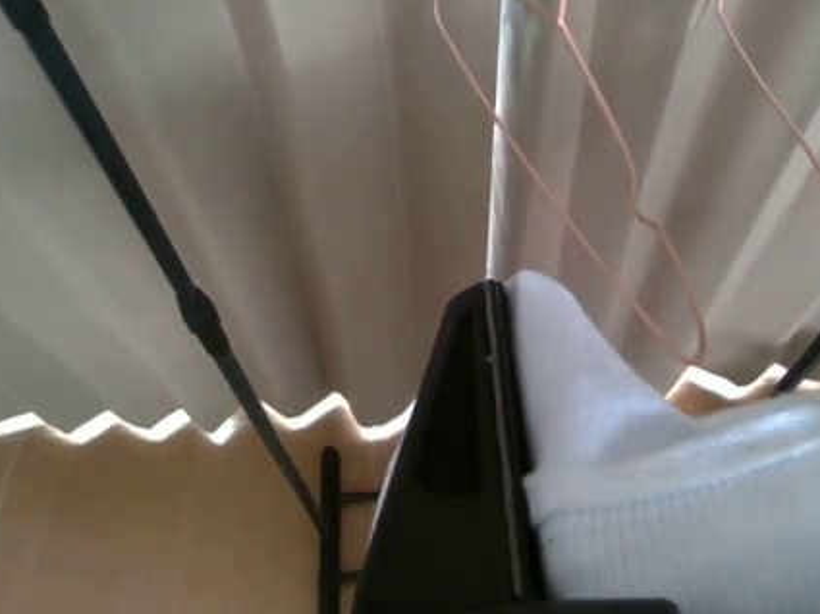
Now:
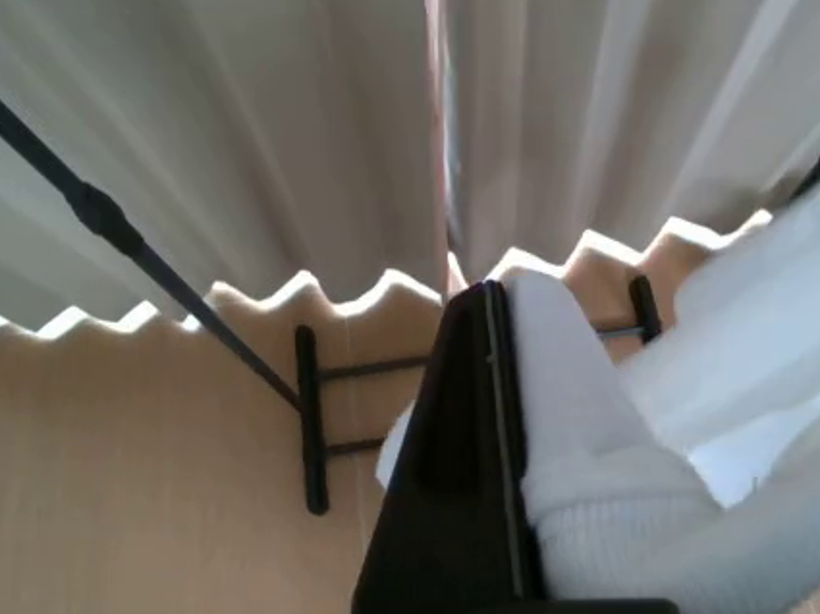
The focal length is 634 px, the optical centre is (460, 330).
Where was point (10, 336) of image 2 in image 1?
[41, 438]
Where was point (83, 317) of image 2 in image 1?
[116, 422]
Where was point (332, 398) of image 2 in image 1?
[352, 523]
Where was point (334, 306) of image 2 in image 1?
[362, 429]
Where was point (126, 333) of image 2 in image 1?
[155, 441]
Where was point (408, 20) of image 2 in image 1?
[473, 173]
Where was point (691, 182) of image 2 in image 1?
[712, 332]
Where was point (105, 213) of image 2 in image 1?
[204, 315]
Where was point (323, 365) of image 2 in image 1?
[346, 489]
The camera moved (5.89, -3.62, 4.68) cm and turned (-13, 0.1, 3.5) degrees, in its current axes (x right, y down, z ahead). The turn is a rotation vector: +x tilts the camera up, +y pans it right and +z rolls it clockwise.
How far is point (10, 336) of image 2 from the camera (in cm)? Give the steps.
In image 1: (41, 438)
Lens distortion: small
Corrected for the turn = (41, 438) rotated by (13, -0.1, -3.5) degrees = (49, 318)
Disparity in x = 49 - 10 = 39 px
Pixels from centre = 49 - 460 = -411 px
Depth = (focal length * move right - pixels from centre * move ahead) / disparity = (634 * 5.89 - (-411) * 4.68) / 39 = (3734.26 - (-1923.48)) / 39 = 5657.74 / 39 = 145.1 cm
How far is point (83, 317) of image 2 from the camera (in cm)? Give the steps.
In image 1: (116, 422)
Lens distortion: small
Corrected for the turn = (116, 422) rotated by (13, -0.1, -3.5) degrees = (120, 298)
Disparity in x = 120 - 83 = 37 px
Pixels from centre = 120 - 460 = -340 px
Depth = (focal length * move right - pixels from centre * move ahead) / disparity = (634 * 5.89 - (-340) * 4.68) / 37 = (3734.26 - (-1591.2)) / 37 = 5325.46 / 37 = 143.9 cm
